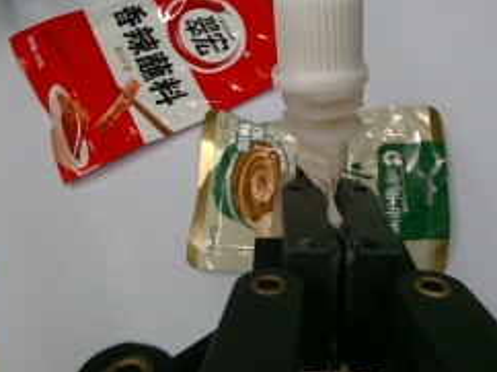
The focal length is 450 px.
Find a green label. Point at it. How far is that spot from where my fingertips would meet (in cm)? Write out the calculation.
Where the fingertips would meet: at (314, 205), depth ~ 11.2 cm
Green label: at (413, 165), depth ~ 32.2 cm
Ahead = object depth - fingertip depth = 32.2 - 11.2 = 21.0 cm
Right of the fingertips ~ 8.8 cm
Down from the fingertips ~ -1.7 cm
Distance = sqrt(ahead**2 + right**2 + down**2) = sqrt(21.0**2 + 8.8**2 + (-1.7)**2) = 22.8 cm
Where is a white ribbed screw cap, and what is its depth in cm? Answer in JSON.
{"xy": [319, 15], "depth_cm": 8.8}
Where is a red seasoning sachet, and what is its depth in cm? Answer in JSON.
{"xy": [153, 58], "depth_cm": 37.1}
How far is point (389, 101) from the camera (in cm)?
35.6
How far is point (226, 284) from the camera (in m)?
0.307
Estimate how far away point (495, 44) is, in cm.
37.3
